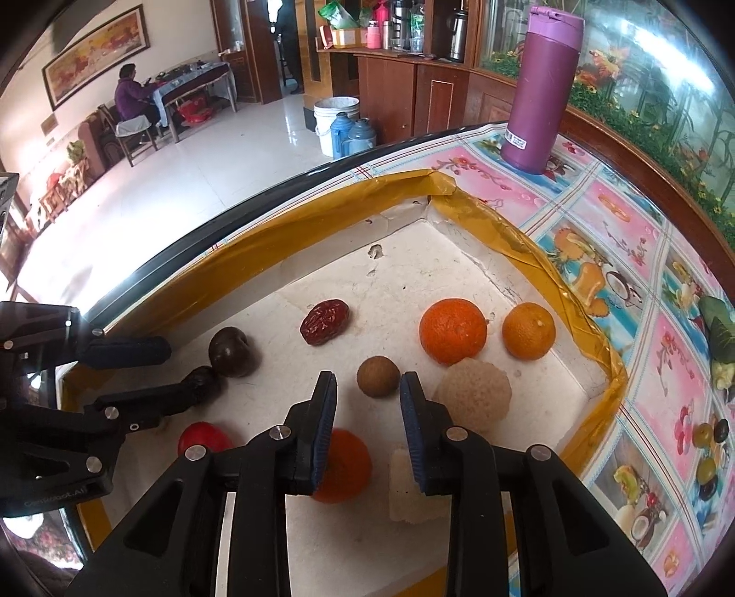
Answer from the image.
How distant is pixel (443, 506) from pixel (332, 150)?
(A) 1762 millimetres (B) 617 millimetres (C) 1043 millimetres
(A) 1762 millimetres

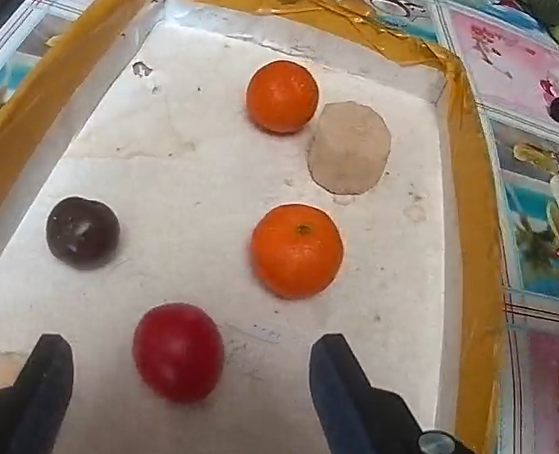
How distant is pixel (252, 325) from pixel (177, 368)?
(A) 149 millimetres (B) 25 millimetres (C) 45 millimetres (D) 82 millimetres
(C) 45 millimetres

